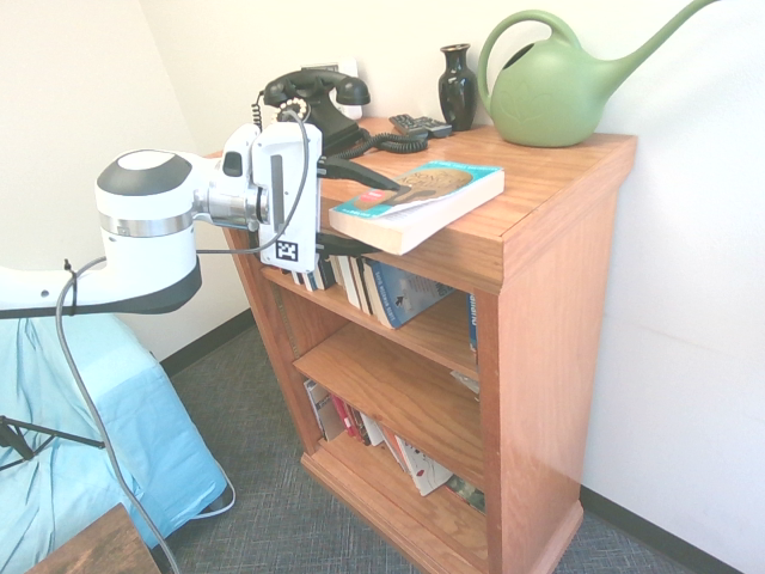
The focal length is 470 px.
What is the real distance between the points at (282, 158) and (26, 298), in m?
0.300
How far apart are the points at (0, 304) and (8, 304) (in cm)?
0.6
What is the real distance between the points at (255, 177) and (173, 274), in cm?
14.5
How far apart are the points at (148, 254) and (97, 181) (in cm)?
8.9
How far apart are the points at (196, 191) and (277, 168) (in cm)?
10.0
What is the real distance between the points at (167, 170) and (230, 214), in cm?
9.1
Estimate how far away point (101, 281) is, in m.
0.523
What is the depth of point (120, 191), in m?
0.474
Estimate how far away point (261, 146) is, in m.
0.533
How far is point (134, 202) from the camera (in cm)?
47.9
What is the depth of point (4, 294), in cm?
46.1
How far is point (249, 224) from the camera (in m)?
0.585
